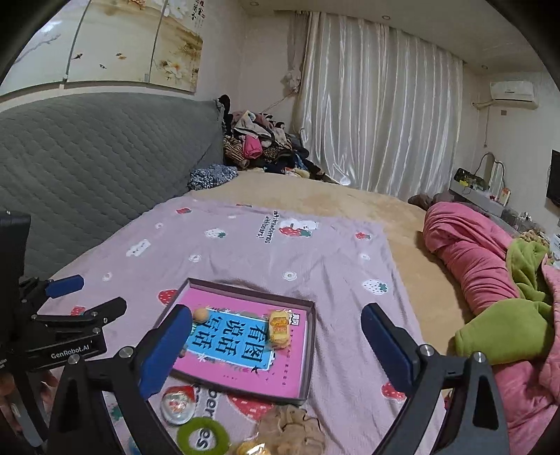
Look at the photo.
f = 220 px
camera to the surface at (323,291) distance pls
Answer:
Roughly 52 centimetres from the viewpoint.
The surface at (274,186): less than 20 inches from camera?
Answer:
no
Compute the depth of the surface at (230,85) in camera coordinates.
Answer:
190 centimetres from the camera.
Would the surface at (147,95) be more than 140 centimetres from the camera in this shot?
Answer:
no
